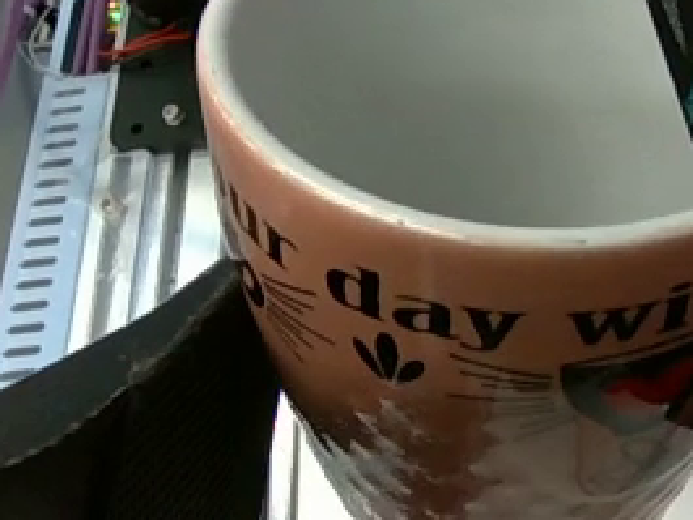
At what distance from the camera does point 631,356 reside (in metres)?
0.10

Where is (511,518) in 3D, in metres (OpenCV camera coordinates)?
(0.020, 0.030, 0.123)

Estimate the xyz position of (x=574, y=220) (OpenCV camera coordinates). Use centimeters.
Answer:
(3.5, -0.6, 15.4)

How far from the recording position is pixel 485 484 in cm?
11.6

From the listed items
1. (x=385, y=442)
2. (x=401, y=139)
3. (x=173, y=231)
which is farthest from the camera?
(x=173, y=231)

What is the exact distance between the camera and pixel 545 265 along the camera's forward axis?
0.09 m

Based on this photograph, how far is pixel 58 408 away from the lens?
0.316 feet

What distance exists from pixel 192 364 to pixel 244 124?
0.03 metres

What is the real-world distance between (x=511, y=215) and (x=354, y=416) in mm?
52

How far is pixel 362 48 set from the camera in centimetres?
13.6

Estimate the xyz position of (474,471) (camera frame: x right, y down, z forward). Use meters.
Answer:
(0.014, 0.023, 0.114)

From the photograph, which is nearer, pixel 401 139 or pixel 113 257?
pixel 401 139

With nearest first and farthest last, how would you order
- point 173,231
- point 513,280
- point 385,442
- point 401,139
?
point 513,280 < point 385,442 < point 401,139 < point 173,231

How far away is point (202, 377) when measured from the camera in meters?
0.12

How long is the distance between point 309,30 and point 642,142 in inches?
1.98

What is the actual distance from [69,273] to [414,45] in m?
0.41

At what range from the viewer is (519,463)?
0.365ft

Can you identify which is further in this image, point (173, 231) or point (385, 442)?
point (173, 231)

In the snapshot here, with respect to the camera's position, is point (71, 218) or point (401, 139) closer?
point (401, 139)

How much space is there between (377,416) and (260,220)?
2.6 centimetres

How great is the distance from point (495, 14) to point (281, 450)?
0.34 meters

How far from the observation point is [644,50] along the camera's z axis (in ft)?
0.44

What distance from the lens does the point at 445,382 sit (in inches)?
3.96
